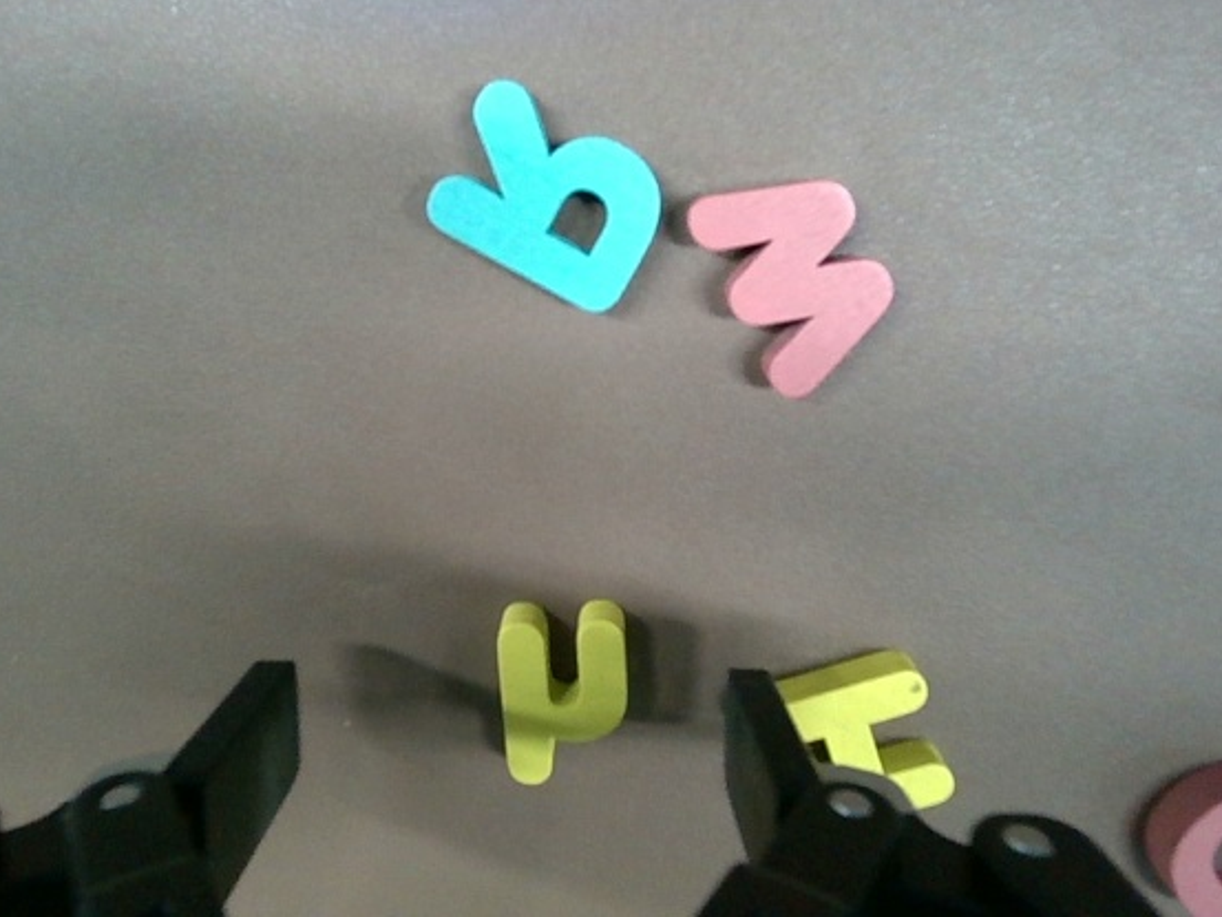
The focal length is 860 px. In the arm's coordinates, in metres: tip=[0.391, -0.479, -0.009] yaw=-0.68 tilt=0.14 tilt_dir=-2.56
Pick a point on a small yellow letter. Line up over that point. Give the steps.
Small yellow letter: pixel (560, 688)
Spot straight below the gripper: (512, 720)
Gap right in the picture ≈ 0.009 m
Gap up in the picture ≈ 0.008 m
Picture right, in the arm's axes = (cos(yaw), sin(yaw)) = (cos(-0.68), sin(-0.68)) = (0.778, -0.629)
Picture up, in the arm's axes = (-sin(yaw), cos(yaw)) = (0.629, 0.778)
Move = gap right · picture right + gap up · picture up = 0.009 · (0.778, -0.629) + 0.008 · (0.629, 0.778) = (0.012, 0.001) m
New position = tip + move = (0.391, -0.479) + (0.012, 0.001) = (0.403, -0.478) m
Length of the move = √(0.012² + 0.001²) = 0.012 m
Lined up to begin with (within 0.02 m)? 0.012 < 0.02, so yes
